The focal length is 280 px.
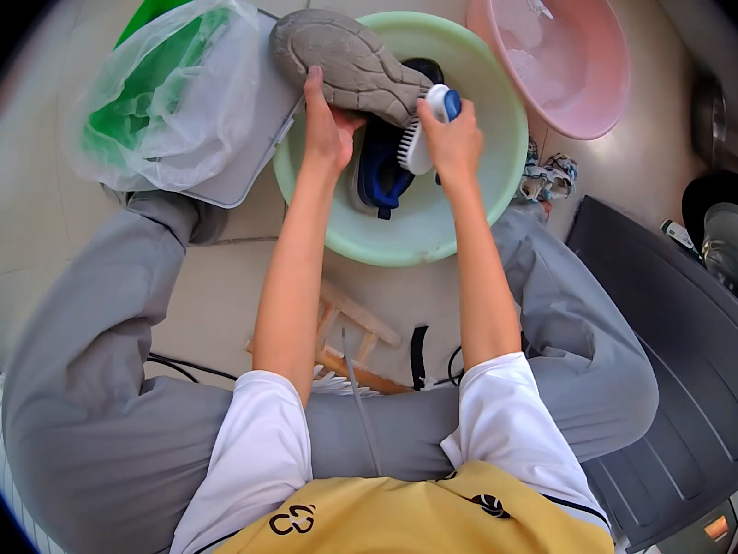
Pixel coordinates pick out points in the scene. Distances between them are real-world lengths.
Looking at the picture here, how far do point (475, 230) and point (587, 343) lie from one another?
0.20 m

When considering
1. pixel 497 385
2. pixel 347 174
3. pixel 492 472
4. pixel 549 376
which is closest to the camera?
pixel 492 472

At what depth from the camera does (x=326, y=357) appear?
0.35 metres

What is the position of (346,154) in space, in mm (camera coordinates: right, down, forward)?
(-27, -139, 300)

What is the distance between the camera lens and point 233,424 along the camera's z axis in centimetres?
19.0

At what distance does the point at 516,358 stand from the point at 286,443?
0.776 feet

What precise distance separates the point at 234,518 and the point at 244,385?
0.12 m

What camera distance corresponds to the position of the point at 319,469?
247 mm

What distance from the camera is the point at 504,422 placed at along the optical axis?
20.5cm

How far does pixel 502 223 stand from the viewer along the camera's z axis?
1.483 feet

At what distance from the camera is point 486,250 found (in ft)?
0.92

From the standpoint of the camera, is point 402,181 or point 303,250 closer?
point 303,250

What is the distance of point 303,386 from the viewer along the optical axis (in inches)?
10.70

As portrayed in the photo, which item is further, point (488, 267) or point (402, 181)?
point (402, 181)

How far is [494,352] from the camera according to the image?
10.74 inches

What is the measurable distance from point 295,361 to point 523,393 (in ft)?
0.72

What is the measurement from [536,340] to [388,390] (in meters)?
0.24

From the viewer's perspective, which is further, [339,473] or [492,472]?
[339,473]

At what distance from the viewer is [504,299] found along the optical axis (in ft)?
0.93

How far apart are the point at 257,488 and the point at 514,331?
29.1cm

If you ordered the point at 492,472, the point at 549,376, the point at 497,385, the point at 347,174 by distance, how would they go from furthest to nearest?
the point at 347,174
the point at 549,376
the point at 497,385
the point at 492,472

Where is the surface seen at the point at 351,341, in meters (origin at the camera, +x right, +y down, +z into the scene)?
(-0.038, 0.134, 0.581)

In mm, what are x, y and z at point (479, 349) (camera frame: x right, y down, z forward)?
(118, 77, 280)
